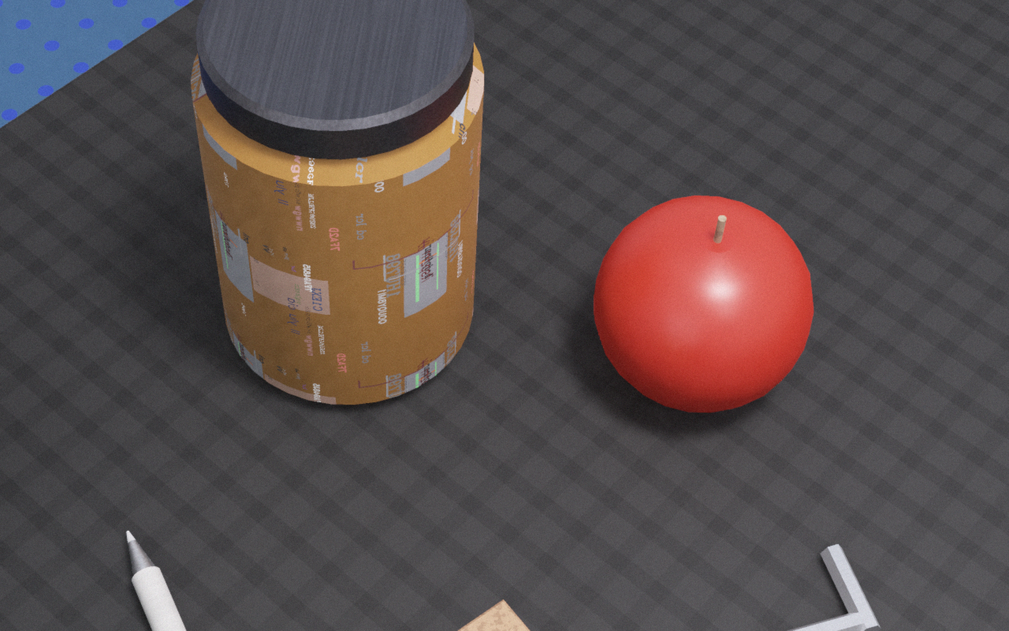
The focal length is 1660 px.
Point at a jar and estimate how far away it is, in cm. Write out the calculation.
Location: (342, 187)
Endpoints: (208, 202), (478, 202)
Apparent size = 478 - 208 = 270 px
Physical size ~ 7.9 cm
Depth = focal length * physical size / apparent size = 1660 * 7.9 / 270 = 48.6 cm
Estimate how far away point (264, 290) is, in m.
0.49
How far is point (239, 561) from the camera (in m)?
0.50
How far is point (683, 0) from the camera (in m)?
0.66
